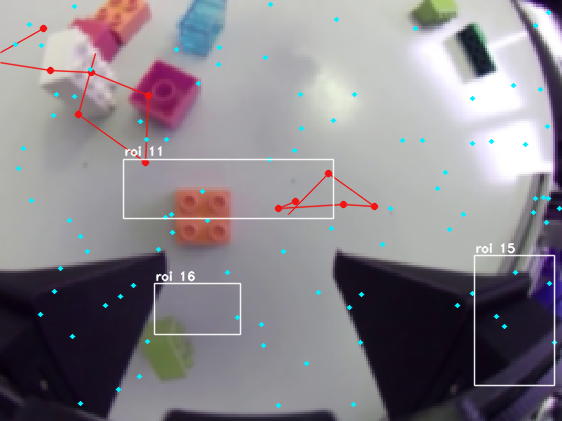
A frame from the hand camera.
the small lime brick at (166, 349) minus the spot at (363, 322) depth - 0.038 meters.
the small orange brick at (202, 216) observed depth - 0.142 meters.
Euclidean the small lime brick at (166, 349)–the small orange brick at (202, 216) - 0.081 meters.
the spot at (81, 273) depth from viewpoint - 0.057 meters.
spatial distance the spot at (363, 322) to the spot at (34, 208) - 0.211 meters.
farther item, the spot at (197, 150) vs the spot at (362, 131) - The spot at (362, 131).
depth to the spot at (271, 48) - 0.166 meters.
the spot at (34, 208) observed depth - 0.128 meters.
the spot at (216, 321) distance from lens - 0.167 meters.
